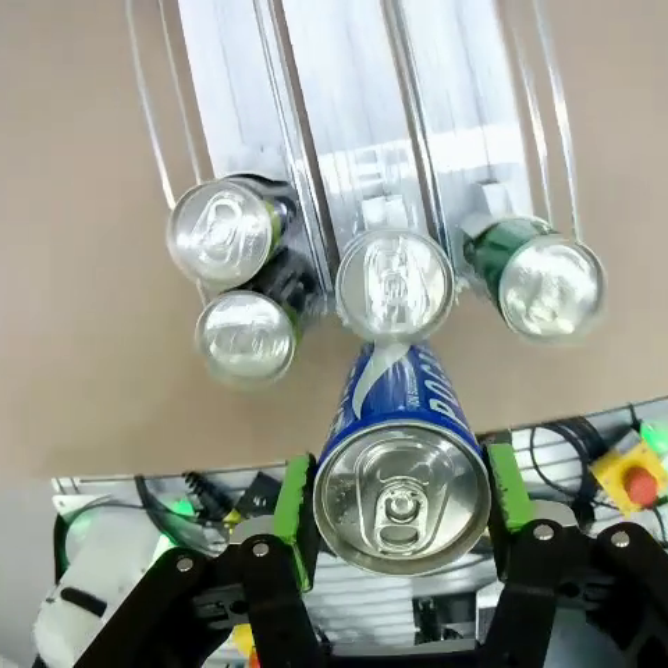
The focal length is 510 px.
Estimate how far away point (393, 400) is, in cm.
14.6
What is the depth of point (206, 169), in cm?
33.7
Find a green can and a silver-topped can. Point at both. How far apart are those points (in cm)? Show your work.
Green can: pixel (547, 283), depth ≈ 21.7 cm
Silver-topped can: pixel (394, 285), depth ≈ 21.3 cm
Gap in the image plane ≈ 7.0 cm
Depth gap = 21.7 - 21.3 = 0.4 cm
Distance = √(gap in the image plane² + depth gap²) = √(7.0² + 0.4²) = 7.0 cm
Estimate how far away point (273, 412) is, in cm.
40.9
